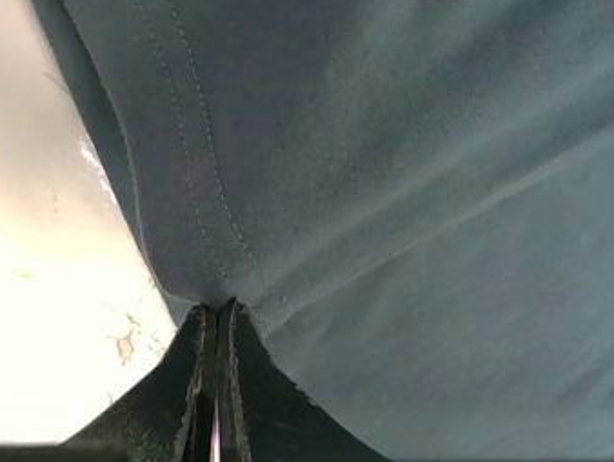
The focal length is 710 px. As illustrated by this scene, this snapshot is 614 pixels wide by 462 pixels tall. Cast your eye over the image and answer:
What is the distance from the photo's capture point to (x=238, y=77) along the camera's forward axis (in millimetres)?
171

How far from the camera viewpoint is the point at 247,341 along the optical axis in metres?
0.12

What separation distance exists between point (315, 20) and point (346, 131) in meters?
0.03

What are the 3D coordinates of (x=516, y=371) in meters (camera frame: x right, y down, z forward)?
(0.072, 0.049, 0.259)

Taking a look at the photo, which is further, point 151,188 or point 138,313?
point 138,313

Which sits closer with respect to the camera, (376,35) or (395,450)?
(376,35)

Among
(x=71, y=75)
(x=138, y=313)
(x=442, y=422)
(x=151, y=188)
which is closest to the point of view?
(x=71, y=75)

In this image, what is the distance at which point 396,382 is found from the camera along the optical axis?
0.798ft

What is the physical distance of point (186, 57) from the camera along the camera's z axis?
0.16 meters

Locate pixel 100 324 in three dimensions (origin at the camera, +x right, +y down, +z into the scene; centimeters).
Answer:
(-5.9, 2.7, 19.8)

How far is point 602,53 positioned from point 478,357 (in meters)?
0.11

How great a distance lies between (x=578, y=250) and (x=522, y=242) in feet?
0.07

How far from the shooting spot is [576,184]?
21.9 centimetres

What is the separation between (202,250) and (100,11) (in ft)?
0.22

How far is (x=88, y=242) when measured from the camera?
182mm

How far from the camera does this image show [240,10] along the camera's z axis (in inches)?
6.38

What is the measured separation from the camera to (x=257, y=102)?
175mm

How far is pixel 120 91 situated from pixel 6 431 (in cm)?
11.6

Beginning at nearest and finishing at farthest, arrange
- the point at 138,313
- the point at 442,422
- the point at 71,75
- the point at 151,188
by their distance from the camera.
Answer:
the point at 71,75 < the point at 151,188 < the point at 138,313 < the point at 442,422

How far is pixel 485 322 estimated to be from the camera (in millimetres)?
241

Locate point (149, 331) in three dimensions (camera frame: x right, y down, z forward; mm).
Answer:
(-46, 30, 205)

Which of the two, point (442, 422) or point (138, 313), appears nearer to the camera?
point (138, 313)

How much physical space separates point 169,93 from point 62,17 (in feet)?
0.10
